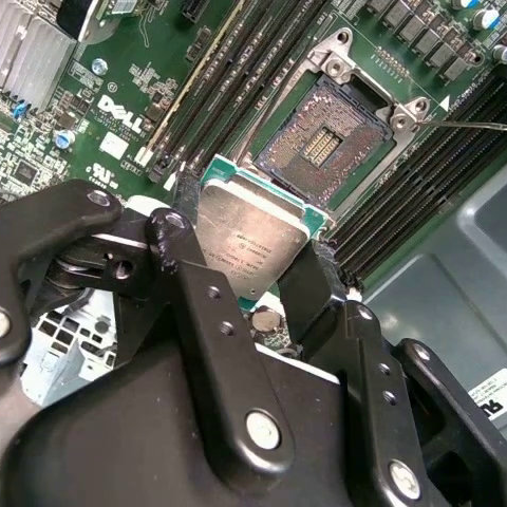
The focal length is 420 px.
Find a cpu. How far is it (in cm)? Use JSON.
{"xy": [247, 243], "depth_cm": 14.7}
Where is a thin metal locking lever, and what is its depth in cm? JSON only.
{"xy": [485, 126], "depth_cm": 19.7}
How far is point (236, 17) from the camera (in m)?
0.201
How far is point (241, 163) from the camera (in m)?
0.234
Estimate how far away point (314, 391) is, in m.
0.086
